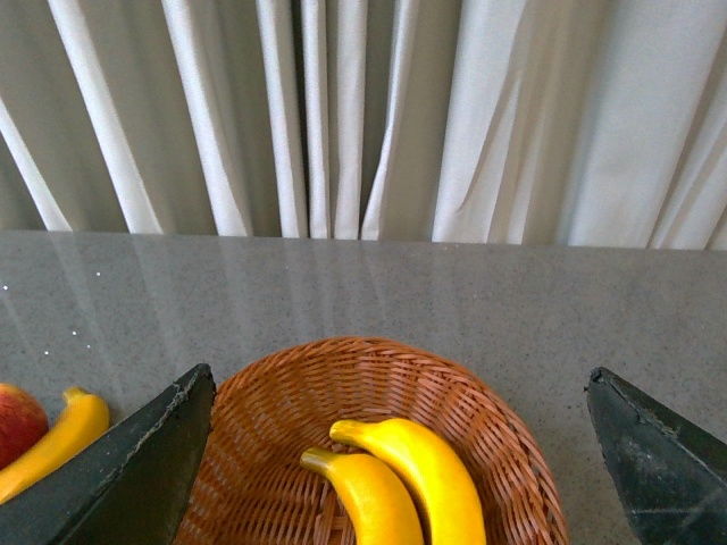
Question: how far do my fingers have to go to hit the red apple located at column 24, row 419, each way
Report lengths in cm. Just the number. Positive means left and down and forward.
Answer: (25.4, 18.1, 15.2)

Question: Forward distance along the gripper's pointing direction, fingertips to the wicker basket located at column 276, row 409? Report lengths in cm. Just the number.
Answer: 16.8

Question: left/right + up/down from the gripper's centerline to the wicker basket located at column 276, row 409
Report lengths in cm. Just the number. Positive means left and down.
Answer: (7.4, 18.6)

